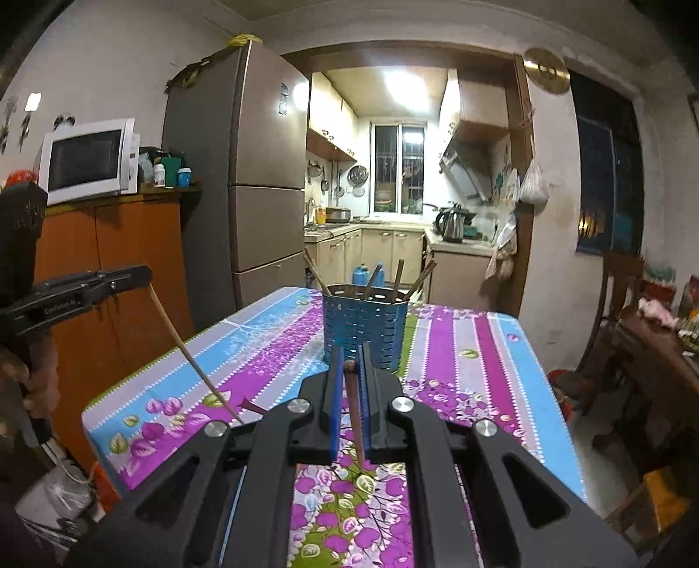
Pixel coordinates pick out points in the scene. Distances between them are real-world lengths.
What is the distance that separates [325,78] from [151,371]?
8.666 ft

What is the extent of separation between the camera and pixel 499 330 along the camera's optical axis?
62.9 cm

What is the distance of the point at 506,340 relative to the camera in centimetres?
57.5

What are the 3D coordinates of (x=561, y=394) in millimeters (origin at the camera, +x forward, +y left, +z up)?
(1067, -1177, -588)

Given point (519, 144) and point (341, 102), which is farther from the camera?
point (341, 102)

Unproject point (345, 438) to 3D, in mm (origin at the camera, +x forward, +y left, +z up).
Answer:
(324, 7, -201)

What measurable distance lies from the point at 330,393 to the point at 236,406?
363 millimetres

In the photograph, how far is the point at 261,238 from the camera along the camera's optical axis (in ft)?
3.674

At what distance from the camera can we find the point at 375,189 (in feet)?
11.778

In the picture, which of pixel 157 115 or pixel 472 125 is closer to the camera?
pixel 157 115

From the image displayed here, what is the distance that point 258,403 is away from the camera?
381 mm

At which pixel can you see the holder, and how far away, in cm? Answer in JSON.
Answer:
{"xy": [365, 323], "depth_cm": 44.3}

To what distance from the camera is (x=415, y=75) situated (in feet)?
6.156

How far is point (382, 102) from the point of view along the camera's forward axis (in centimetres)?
265.1

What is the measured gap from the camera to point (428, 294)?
184.6 centimetres

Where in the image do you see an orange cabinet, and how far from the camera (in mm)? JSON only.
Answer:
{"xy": [138, 237], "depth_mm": 738}

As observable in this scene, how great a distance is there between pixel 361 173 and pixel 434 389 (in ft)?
11.424

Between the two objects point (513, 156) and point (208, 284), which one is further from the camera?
point (513, 156)

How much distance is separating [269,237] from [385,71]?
2021 millimetres

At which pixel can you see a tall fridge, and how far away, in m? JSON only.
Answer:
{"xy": [245, 183], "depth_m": 0.953}

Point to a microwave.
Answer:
(88, 159)
